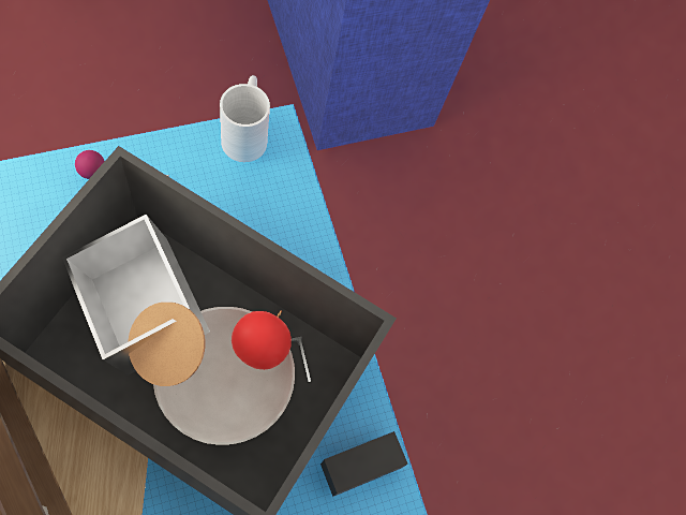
what depth is the ball at (88,163) at
It's 104.3 cm away.
Is the bowl at (226,388) located more distant from the camera compared to the spot at pixel (579,426)? (yes/no)
no
The block at (363,464) — depth?
About 93.6 cm.
